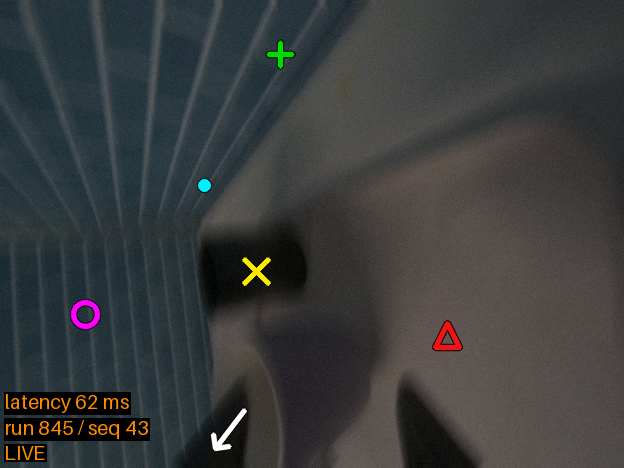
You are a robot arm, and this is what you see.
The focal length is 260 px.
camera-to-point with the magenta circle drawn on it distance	648 mm.
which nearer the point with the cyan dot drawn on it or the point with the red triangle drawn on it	The point with the red triangle drawn on it.
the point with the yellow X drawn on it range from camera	262 mm.
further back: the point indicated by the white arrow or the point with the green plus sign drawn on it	The point with the green plus sign drawn on it.
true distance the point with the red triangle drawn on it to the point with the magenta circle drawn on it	804 mm.
